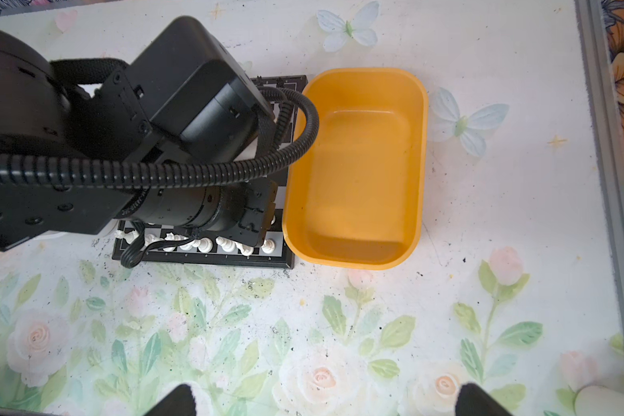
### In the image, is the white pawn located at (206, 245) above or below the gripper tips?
Above.

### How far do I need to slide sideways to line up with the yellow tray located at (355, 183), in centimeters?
Right: 4.8 centimeters.

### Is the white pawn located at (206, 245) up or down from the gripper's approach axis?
Down.

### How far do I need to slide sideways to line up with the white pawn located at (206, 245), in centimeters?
Left: 16.4 centimeters.

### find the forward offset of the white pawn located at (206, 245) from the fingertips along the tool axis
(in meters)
0.280 meters.

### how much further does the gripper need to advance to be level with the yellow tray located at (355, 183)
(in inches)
12.7 inches.

